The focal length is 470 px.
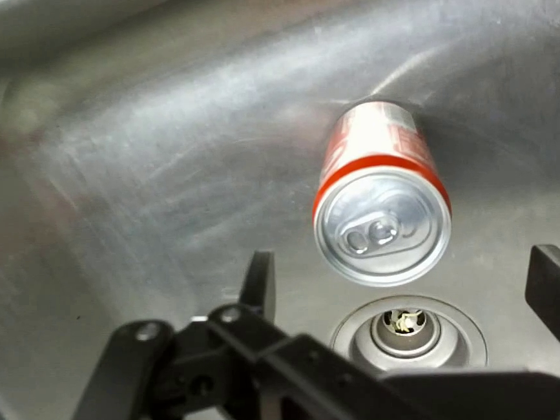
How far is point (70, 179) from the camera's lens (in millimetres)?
294

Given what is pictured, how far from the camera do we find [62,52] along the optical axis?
25.9 centimetres

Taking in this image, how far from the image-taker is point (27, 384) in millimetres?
254

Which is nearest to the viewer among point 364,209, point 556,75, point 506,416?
point 506,416

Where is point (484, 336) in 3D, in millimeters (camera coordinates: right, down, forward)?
(138, 86, 310)

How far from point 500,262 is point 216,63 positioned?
8.08 inches

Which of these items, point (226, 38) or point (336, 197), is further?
point (226, 38)

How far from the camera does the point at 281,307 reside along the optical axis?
0.326 meters

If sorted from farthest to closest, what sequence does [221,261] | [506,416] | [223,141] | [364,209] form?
[221,261] > [223,141] > [364,209] > [506,416]

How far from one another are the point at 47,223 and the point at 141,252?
57 millimetres

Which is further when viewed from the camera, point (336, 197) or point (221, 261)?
point (221, 261)

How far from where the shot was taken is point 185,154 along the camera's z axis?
0.937 ft

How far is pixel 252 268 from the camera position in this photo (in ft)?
0.469

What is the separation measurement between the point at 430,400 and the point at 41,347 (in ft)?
0.792

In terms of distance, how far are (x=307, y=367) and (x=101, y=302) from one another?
0.838 feet

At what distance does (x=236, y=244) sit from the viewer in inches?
12.17

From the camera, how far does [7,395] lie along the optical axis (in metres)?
0.243

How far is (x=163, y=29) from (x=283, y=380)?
22.0 centimetres

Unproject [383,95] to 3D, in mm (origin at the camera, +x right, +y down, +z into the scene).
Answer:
(57, -62, 255)

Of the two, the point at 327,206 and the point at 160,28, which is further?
the point at 160,28

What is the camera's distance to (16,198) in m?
0.271

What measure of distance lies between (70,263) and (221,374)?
0.212 meters

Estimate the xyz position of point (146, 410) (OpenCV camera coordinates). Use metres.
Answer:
(-0.025, 0.037, 0.089)
